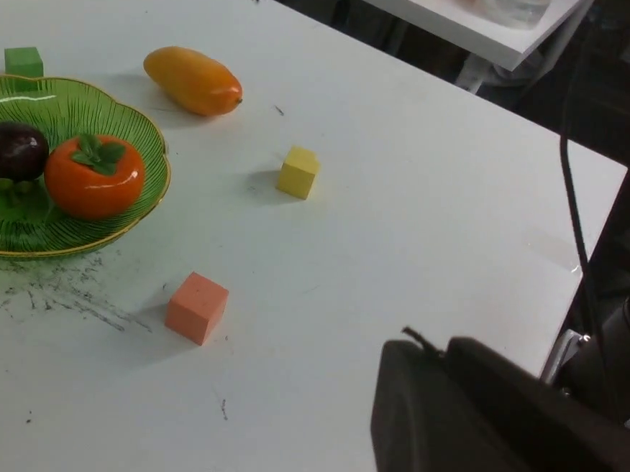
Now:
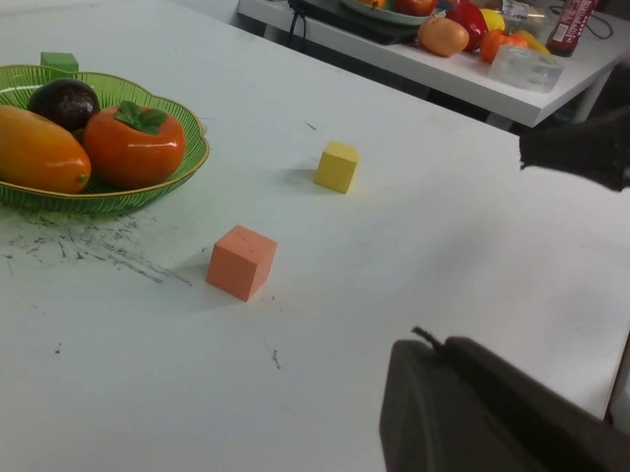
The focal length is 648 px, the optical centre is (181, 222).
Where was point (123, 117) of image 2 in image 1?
[81, 155]
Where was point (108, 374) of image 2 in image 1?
[71, 441]
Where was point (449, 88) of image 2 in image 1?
[431, 28]
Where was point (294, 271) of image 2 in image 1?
[247, 301]
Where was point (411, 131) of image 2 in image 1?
[380, 103]
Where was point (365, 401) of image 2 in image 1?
[298, 445]
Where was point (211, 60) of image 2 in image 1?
[184, 21]
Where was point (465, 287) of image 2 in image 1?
[407, 302]
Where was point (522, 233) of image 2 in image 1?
[473, 226]
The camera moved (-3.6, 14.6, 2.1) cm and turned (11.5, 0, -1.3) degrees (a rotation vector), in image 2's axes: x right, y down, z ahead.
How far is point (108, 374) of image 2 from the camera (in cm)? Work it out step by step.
Match in image 1: (71, 441)
Lens distortion: small
Corrected for the turn = (71, 441) rotated by (-11.5, 0, 1.3) degrees = (54, 596)
Shift in y = 596 − 374 = 222 px
Pixels from centre = 596 − 222 = 374 px
Depth = (focal length × move down − pixels from centre × move ahead) ÷ shift = (648 × 14.6 − 374 × 2.1) ÷ 222 = (9460.8 − 785.4) ÷ 222 = 8675.4 ÷ 222 = 39.1 cm
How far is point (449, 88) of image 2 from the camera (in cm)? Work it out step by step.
Match in image 1: (431, 28)
Lens distortion: small
Corrected for the turn = (431, 28) rotated by (-11.5, 0, 1.3) degrees = (424, 169)
Shift in y = 169 − 88 = 81 px
Pixels from centre = 169 − 222 = -53 px
Depth = (focal length × move down − pixels from centre × move ahead) ÷ shift = (648 × 14.6 − (-53) × 2.1) ÷ 81 = (9460.8 − (-111.3)) ÷ 81 = 9572.1 ÷ 81 = 118.2 cm
